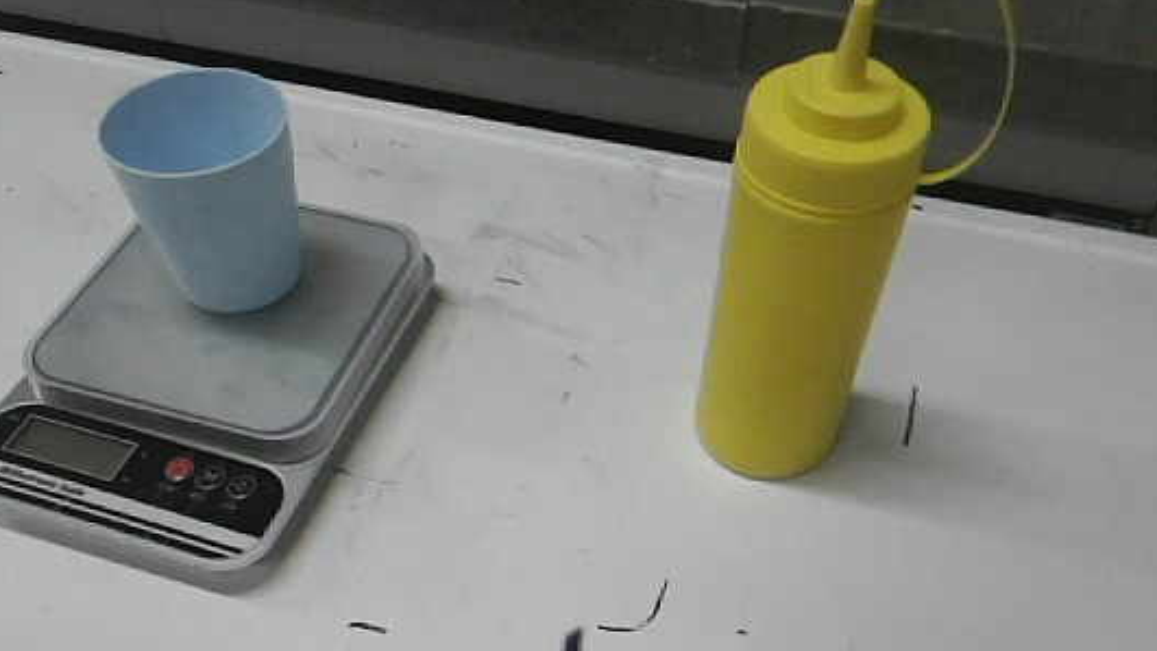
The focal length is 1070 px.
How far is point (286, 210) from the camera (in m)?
0.459
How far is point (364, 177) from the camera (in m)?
0.609
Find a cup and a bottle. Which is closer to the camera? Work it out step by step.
Cup: at (197, 142), depth ≈ 46.3 cm
Bottle: at (835, 127), depth ≈ 34.6 cm
Compare the depths: 34.6 < 46.3
Answer: bottle
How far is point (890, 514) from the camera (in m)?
0.458
